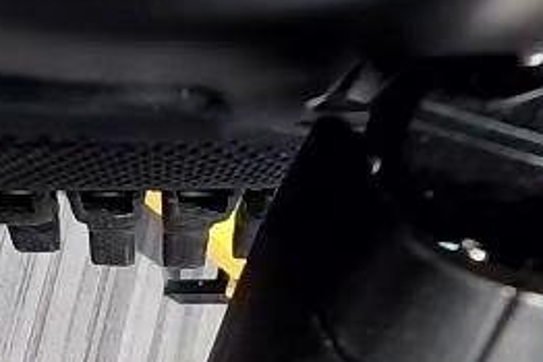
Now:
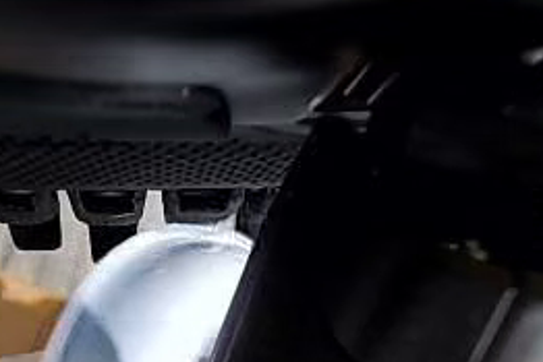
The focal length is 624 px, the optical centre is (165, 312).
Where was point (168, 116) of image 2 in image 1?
on the gripper
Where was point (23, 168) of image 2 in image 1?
on the gripper
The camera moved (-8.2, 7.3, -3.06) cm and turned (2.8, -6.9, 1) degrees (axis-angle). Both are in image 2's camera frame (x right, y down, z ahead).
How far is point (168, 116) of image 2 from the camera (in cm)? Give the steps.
In image 1: it moves with the camera, so can't triangulate
Estimated depth ≈ 6.3 cm
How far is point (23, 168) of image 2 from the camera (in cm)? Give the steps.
In image 1: it moves with the camera, so can't triangulate
Estimated depth ≈ 8.6 cm
